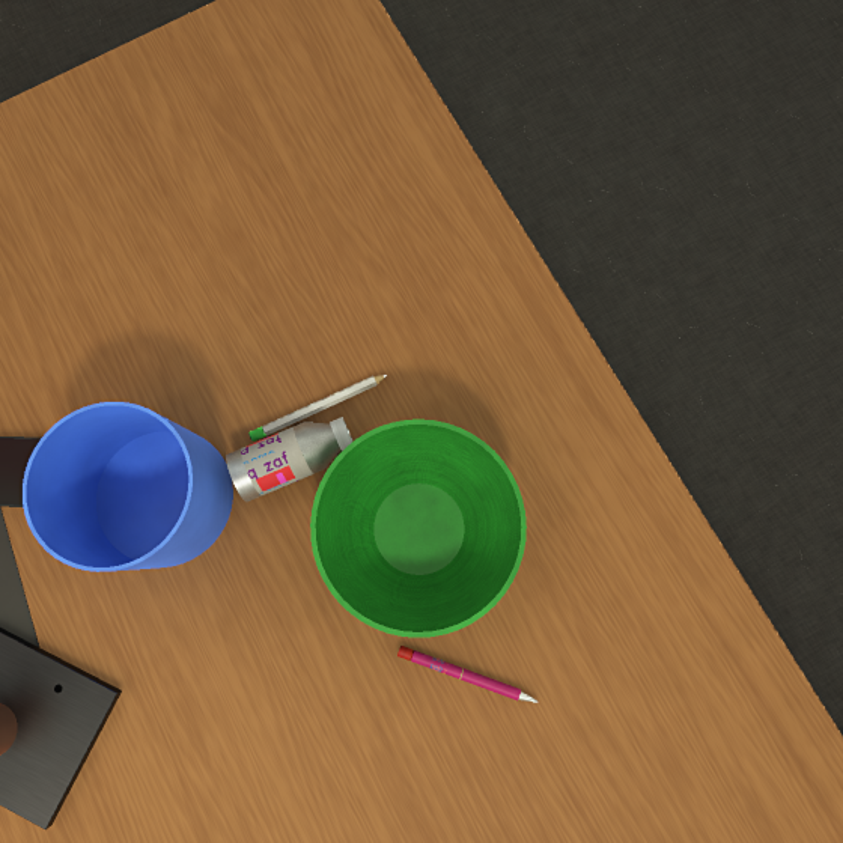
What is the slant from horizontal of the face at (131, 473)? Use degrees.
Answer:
0
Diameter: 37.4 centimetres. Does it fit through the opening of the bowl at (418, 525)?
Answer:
no
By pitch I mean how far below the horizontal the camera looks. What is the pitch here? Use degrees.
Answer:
79
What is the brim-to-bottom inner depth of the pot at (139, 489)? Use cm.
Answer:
12.0
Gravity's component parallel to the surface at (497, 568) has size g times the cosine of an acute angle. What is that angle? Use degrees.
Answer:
25
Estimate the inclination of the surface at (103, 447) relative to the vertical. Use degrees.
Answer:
0
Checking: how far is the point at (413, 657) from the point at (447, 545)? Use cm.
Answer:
10.7
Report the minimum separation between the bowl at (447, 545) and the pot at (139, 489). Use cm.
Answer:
9.2
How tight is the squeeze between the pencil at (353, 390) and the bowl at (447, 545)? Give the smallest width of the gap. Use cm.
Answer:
8.2
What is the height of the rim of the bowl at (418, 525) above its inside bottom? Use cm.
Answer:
8.2
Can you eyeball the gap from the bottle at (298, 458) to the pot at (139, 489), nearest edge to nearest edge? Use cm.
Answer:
0.9
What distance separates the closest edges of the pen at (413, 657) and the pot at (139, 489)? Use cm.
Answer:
20.3
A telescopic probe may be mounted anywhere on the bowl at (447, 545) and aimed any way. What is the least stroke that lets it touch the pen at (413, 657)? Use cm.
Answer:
4.9
